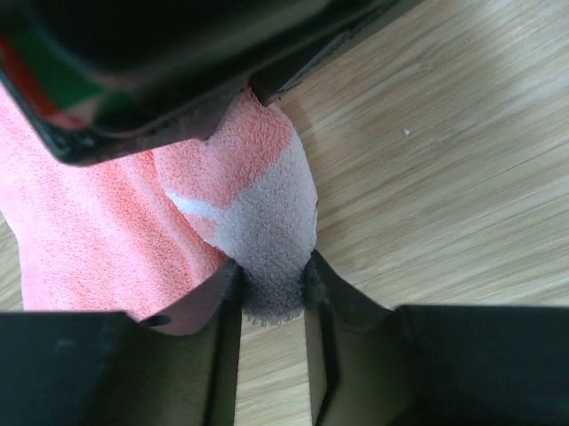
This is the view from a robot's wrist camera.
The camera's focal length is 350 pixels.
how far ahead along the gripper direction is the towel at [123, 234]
Around 1.1 centimetres.
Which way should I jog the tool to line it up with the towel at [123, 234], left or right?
Left.
